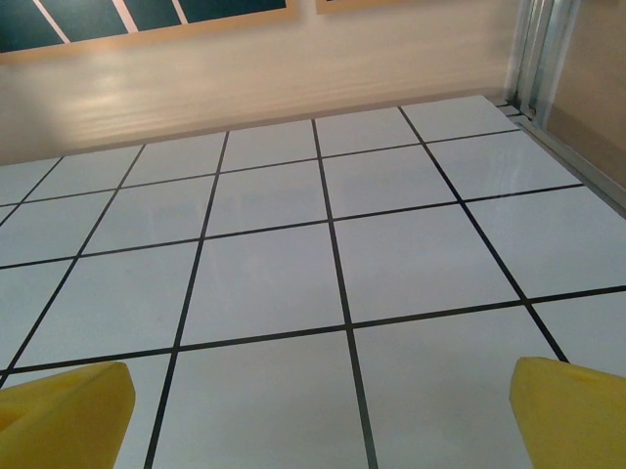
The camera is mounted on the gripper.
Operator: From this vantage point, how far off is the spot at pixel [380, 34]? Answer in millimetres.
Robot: 423 millimetres
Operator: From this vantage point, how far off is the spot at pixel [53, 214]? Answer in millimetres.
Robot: 354 millimetres
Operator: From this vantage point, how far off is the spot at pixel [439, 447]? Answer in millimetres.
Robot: 162 millimetres
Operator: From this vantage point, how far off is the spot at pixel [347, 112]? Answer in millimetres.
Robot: 469 millimetres
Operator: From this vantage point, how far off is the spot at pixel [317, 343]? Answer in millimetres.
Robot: 211 millimetres
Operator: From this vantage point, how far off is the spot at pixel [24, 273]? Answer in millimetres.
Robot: 293 millimetres
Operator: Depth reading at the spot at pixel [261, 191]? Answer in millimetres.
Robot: 338 millimetres
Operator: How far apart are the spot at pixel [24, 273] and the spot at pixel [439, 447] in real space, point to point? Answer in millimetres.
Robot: 310 millimetres
